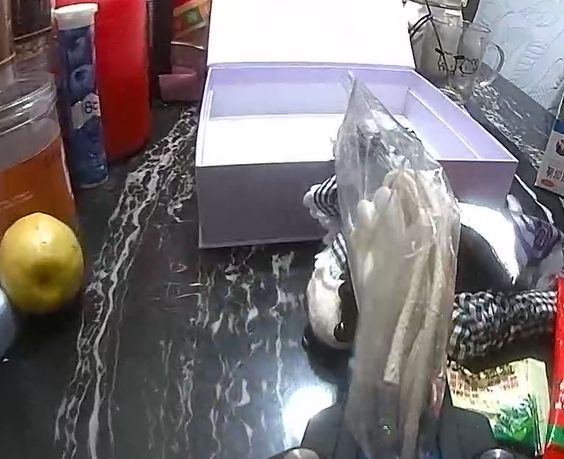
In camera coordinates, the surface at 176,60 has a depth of 49.4 centimeters.
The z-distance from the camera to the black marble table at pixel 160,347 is 22.8 centimeters.
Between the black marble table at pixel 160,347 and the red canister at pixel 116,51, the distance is 24.7 centimeters.
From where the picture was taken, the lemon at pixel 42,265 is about 21.8 centimeters away.
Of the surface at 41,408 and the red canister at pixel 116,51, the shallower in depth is the surface at 41,408.
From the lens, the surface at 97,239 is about 30.3 centimeters away.
